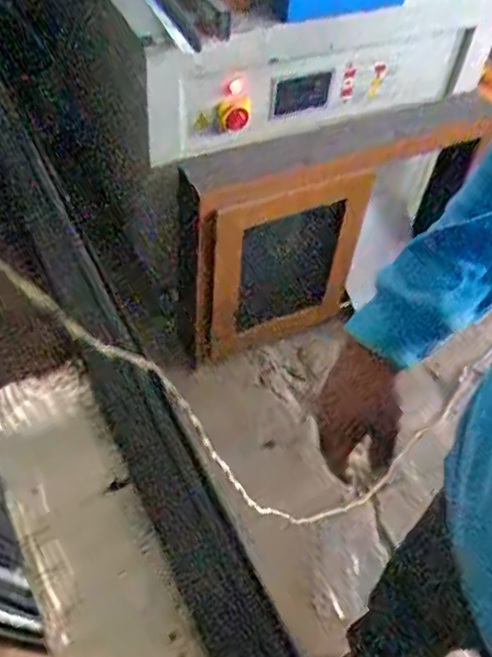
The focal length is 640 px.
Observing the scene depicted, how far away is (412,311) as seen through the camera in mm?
560

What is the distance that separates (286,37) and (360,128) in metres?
0.32

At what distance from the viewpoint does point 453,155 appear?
67.05 inches

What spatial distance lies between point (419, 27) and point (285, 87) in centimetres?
39.8

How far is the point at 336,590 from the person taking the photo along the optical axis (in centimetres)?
137.3

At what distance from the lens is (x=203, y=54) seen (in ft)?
4.28

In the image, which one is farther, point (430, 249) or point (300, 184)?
point (300, 184)

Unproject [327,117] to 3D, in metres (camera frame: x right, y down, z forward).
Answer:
(0.193, -0.498, 1.509)

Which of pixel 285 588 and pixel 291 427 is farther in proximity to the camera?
pixel 291 427

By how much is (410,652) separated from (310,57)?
47.11 inches

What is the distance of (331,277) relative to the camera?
5.552ft

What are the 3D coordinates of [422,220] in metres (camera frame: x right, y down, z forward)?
(0.487, -0.300, 1.781)

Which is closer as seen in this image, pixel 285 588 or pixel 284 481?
pixel 285 588

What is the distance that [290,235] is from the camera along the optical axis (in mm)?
1542

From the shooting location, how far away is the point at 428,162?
1694mm

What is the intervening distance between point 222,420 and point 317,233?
52.5 cm

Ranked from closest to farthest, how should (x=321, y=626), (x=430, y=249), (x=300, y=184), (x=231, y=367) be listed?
(x=430, y=249)
(x=321, y=626)
(x=300, y=184)
(x=231, y=367)

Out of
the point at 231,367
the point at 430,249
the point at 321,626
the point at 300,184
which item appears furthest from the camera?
the point at 231,367

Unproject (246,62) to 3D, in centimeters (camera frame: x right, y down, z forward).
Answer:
(0.2, -54.0, 129.4)

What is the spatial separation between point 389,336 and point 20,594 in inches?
19.13

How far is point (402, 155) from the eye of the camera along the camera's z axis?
1641 millimetres

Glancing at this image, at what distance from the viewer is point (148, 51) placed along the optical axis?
126.3 cm

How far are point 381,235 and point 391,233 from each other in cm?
3.3
